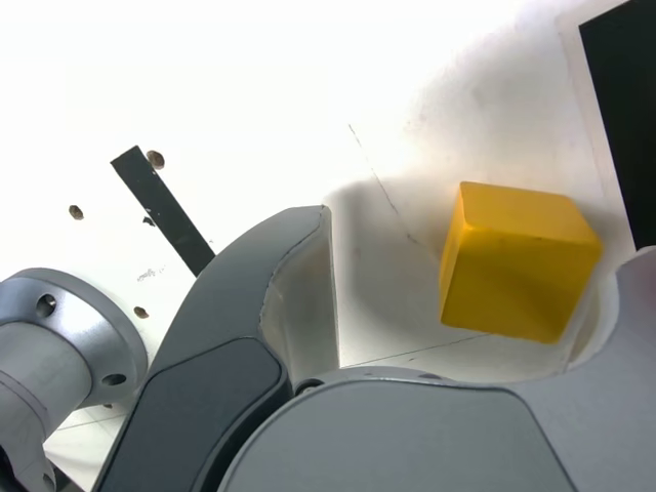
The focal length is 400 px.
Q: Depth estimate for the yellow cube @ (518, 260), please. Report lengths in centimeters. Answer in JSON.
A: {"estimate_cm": 12.4}
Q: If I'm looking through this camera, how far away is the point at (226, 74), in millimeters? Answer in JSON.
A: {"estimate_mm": 157}
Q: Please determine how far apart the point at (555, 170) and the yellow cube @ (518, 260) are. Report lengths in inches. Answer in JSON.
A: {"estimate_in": 1.8}
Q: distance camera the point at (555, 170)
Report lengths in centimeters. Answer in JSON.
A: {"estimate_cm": 14.6}
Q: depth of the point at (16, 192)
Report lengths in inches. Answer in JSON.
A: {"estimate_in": 8.4}
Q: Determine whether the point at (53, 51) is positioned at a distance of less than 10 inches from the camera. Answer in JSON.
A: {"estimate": true}
